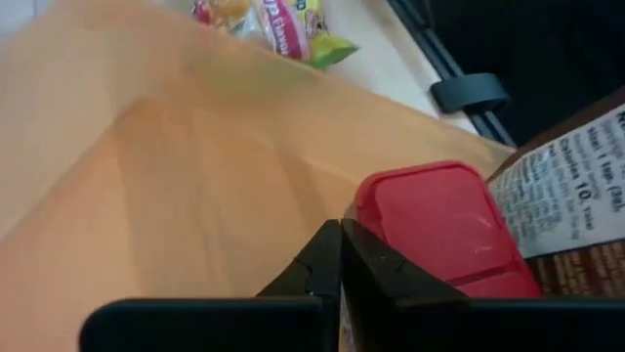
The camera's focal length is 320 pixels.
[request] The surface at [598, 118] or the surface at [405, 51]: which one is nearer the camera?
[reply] The surface at [598, 118], by the look of it.
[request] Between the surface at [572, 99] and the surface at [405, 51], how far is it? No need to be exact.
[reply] They're about 37 centimeters apart.
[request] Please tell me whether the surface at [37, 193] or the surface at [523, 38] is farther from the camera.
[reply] The surface at [523, 38] is the more distant one.
